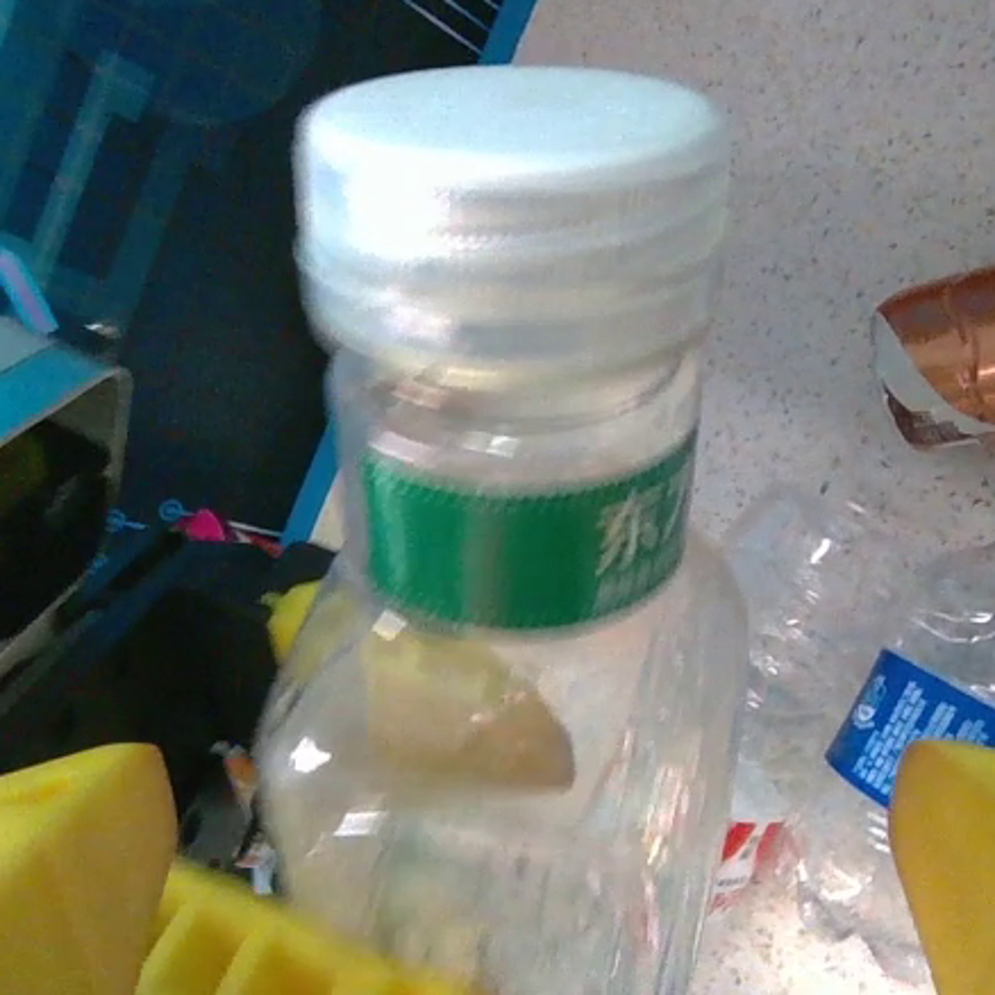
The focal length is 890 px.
Prompt: Counting pixel rows from the top of the image, which of the white cap at pixel (500, 216) or the bottle at pixel (984, 664) has the lower row index?
Response: the white cap

Prompt: If the bottle at pixel (984, 664) had been mistakenly moved to exactly where the white cap at pixel (500, 216) is, which way would it need to go back in the image, right or left?
Response: right

Prompt: Would the left-right distance between the white cap at pixel (500, 216) and the bottle at pixel (984, 664) start shrinking if the white cap at pixel (500, 216) rolled toward the right of the picture?
Response: yes

Prompt: With y measured downward from the top of the image, whose center has the lower y number, the bottle at pixel (984, 664) or the white cap at pixel (500, 216)?
Response: the white cap

